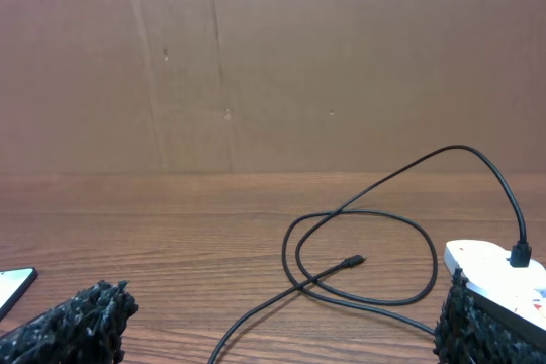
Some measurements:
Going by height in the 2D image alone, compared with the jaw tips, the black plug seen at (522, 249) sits higher.
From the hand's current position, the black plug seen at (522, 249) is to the right.
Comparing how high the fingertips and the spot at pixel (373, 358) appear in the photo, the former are higher.
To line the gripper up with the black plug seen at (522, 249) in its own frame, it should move 20.2 cm right and 9.9 cm down.
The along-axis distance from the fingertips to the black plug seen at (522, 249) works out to 16.0 cm.
